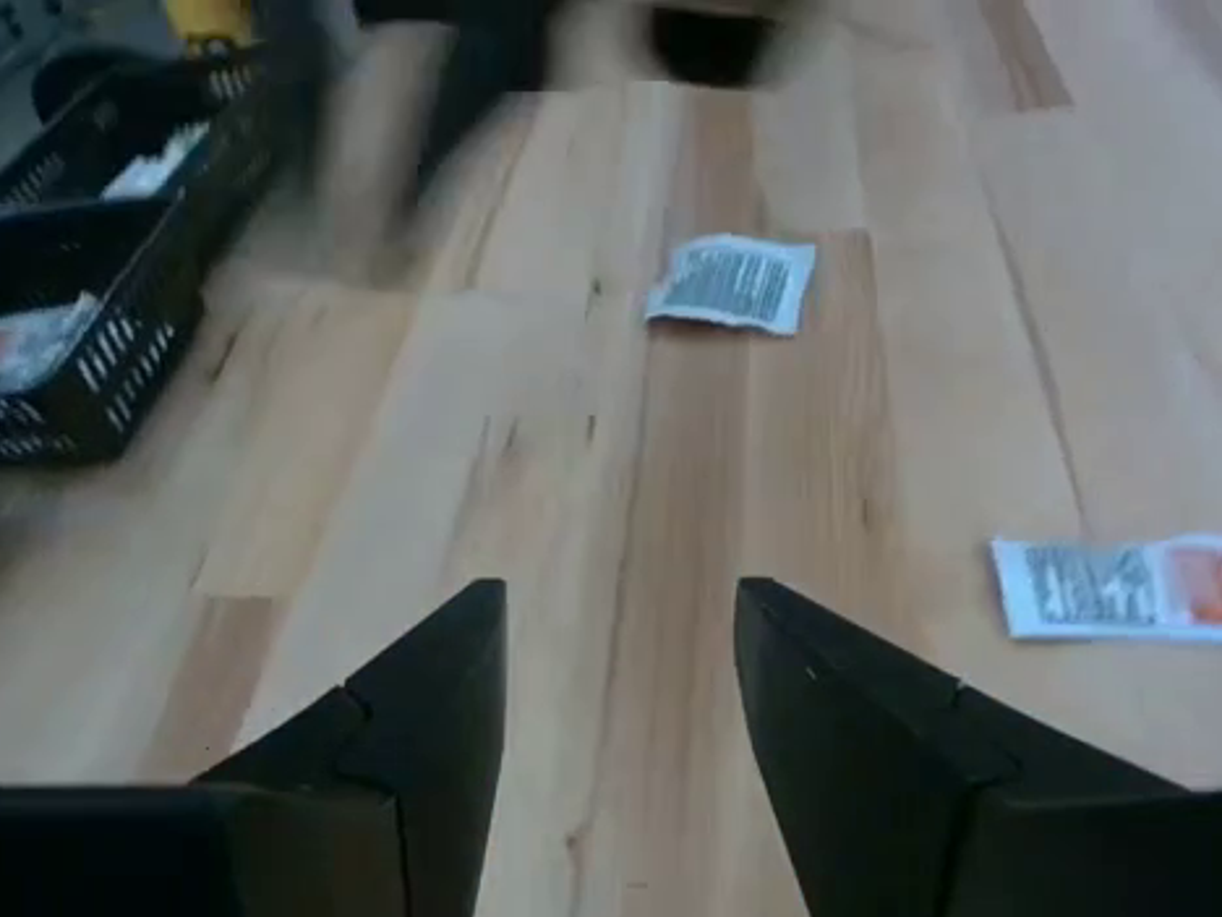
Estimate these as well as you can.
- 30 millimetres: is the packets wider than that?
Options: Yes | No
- Yes
